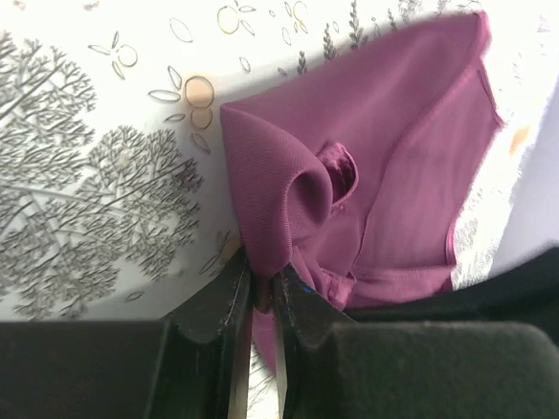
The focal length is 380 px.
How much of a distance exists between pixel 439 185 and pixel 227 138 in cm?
19.5

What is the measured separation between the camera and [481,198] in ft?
1.310

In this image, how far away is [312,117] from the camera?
0.465 feet

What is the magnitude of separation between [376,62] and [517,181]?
435 mm

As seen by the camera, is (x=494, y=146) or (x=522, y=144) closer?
(x=494, y=146)

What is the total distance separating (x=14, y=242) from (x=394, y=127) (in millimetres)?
183

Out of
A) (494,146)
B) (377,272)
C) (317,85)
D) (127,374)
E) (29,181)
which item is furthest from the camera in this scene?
(494,146)

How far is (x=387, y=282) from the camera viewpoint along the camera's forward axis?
9.39 inches

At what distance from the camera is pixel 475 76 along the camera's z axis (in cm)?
26.7

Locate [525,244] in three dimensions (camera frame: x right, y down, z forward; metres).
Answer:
(0.363, 0.052, 0.561)

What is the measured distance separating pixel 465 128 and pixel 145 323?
297 mm

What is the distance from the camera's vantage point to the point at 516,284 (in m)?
0.174

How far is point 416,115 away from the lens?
0.720 ft

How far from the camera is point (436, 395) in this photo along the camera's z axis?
0.099ft

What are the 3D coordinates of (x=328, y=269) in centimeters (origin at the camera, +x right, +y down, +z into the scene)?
(2.5, 3.1, 19.2)

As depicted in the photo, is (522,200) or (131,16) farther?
(522,200)

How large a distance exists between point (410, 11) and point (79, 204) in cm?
17.8

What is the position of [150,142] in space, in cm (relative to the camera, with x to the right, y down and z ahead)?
(-3.7, -1.9, 10.7)

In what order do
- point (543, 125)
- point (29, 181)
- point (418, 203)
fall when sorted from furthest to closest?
point (543, 125) > point (418, 203) > point (29, 181)

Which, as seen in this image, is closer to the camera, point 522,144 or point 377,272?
point 377,272

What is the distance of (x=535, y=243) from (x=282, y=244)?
571mm

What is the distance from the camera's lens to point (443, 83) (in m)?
0.227

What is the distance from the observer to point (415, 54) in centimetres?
19.5
